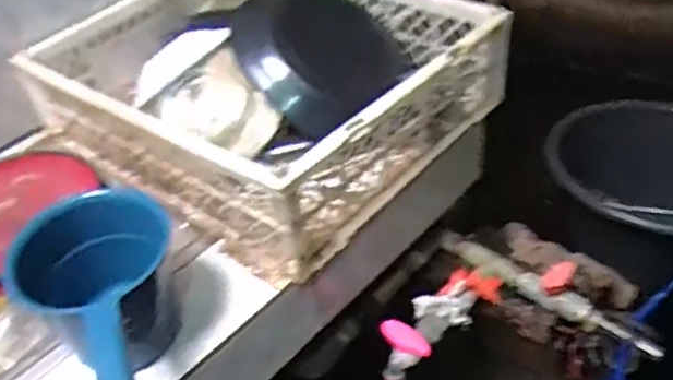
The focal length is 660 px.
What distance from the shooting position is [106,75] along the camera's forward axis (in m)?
0.97

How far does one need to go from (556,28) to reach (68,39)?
4.782ft

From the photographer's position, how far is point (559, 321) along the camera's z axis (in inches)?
32.28

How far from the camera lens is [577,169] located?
966 mm

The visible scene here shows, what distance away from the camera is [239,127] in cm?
77.3

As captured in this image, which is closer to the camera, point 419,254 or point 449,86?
point 449,86

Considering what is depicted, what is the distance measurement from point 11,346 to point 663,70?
1.78m

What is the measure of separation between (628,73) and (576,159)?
42.65 inches

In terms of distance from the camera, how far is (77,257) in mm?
633

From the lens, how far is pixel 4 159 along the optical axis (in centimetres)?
90.1

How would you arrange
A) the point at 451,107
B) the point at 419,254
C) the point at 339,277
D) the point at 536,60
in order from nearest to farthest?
the point at 339,277
the point at 451,107
the point at 419,254
the point at 536,60

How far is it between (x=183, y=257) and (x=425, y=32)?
0.43 m

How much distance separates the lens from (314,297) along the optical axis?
0.72 m

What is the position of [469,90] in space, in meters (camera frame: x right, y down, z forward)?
(0.167, -0.126, 0.830)

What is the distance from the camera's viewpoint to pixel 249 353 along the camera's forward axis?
66.7 cm

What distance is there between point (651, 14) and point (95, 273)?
1710mm

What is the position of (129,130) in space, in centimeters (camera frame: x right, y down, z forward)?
(-26.7, -7.7, 84.1)

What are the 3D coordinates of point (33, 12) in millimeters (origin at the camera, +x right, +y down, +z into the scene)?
(-410, -240, 875)

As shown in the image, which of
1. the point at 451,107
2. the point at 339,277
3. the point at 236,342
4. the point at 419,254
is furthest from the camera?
the point at 419,254

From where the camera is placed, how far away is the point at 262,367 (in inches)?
27.27

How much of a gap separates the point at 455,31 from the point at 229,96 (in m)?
0.30

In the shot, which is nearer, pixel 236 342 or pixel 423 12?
pixel 236 342

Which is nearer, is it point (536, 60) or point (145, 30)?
point (145, 30)
